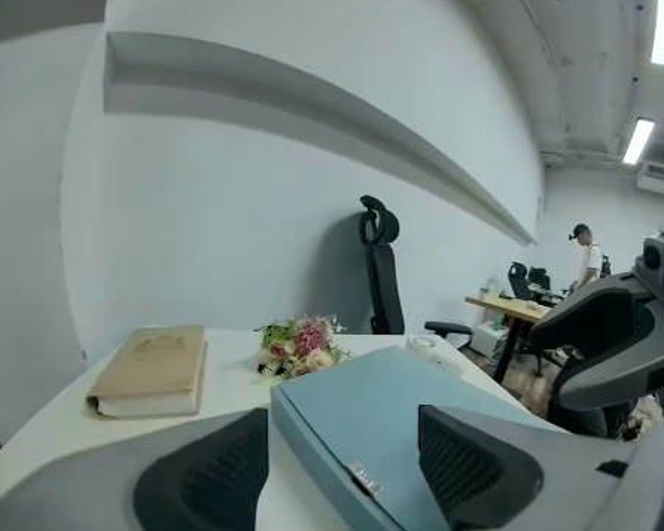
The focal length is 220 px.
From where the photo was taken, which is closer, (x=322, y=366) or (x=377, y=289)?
(x=322, y=366)

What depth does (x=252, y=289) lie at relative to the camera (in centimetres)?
74.6

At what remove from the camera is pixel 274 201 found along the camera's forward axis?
0.75 meters

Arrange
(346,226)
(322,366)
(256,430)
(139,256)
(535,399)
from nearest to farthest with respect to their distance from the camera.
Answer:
(256,430) → (322,366) → (139,256) → (346,226) → (535,399)

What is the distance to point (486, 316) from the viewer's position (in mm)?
2479

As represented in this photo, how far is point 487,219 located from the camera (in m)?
1.91

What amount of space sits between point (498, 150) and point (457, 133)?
791mm

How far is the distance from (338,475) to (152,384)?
0.871 feet

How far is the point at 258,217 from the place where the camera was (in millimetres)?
723

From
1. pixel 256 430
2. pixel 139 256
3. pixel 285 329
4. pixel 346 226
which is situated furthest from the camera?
pixel 346 226

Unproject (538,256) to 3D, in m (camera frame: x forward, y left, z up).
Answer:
(3.497, -4.036, 0.309)

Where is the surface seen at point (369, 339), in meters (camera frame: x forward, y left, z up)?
(0.544, -0.097, -0.189)

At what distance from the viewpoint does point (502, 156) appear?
1591mm

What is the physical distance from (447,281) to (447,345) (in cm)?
121.3

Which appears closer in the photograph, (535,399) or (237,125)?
(237,125)

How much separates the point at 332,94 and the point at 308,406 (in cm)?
86.2

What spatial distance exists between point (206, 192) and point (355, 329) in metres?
0.85

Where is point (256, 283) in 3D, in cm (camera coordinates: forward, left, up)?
(75.3, 25.9, -5.8)

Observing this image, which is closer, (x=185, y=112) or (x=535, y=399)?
(x=185, y=112)

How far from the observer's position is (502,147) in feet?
5.17

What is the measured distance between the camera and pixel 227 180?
64.4cm

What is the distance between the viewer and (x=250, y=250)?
2.379 ft

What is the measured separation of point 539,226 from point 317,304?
4.94 m
